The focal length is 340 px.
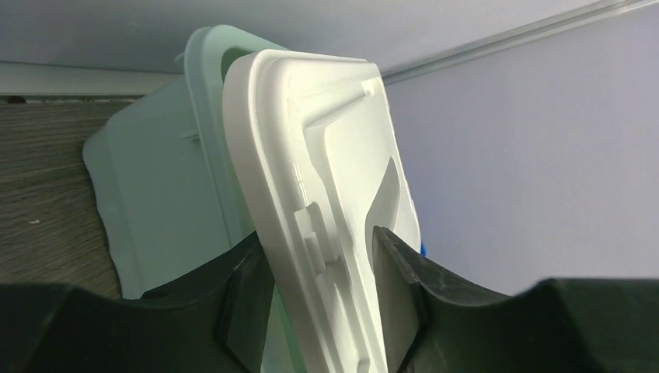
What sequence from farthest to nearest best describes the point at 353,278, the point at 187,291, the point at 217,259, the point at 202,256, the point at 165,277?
the point at 165,277, the point at 202,256, the point at 353,278, the point at 217,259, the point at 187,291

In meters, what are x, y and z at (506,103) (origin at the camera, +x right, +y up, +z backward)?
(0.378, 0.179, -0.713)

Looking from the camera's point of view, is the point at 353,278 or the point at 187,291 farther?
the point at 353,278

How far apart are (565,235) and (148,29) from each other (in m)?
0.846

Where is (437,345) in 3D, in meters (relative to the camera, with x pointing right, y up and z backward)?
(0.020, -0.029, -0.061)

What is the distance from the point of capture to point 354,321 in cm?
13.7

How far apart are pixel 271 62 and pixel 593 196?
815 mm

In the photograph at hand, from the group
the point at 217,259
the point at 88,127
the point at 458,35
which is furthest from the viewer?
the point at 458,35

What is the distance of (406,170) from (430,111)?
15.0 cm

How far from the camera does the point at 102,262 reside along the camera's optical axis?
227 millimetres

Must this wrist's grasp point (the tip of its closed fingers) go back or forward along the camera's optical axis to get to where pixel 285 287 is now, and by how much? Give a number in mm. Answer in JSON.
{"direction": "back", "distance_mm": 34}

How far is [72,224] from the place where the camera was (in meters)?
0.214

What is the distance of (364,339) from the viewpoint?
5.56 inches

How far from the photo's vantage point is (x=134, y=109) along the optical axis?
186 millimetres

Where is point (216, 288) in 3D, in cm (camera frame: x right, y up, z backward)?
(-2.5, -2.2, -7.4)

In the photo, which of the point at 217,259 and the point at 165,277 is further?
the point at 165,277

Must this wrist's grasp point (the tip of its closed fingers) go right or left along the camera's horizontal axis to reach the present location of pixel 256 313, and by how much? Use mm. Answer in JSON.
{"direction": "left", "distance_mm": 20}

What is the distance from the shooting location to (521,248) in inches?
30.48

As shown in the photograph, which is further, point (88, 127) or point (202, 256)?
point (88, 127)

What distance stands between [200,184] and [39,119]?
0.132 m

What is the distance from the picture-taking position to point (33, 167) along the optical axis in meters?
0.200

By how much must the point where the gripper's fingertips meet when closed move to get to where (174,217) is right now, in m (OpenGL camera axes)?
(-0.080, 0.002, -0.029)

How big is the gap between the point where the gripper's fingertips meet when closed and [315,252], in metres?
0.032

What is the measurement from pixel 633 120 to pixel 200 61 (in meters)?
0.818

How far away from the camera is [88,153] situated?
21.6 cm

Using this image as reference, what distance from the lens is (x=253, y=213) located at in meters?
0.111

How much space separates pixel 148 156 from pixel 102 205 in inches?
2.81
